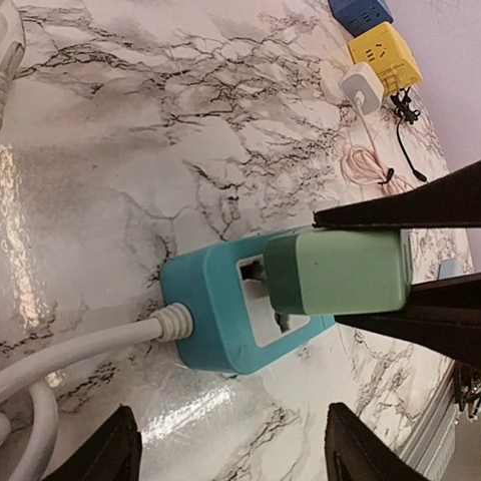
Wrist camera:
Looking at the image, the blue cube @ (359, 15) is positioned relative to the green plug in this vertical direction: up.
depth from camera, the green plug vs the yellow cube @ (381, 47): closer
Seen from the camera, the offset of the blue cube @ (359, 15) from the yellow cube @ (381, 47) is 0.6cm left, 6.8cm up and 2.9cm forward.
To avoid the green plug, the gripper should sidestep left.
